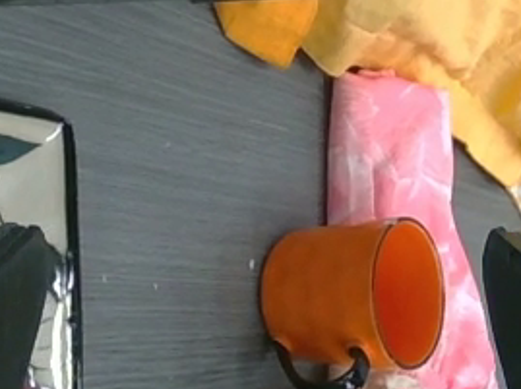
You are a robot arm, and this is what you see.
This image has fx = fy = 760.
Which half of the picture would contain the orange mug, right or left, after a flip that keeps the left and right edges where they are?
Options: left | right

right

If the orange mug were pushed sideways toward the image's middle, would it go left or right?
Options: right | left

left

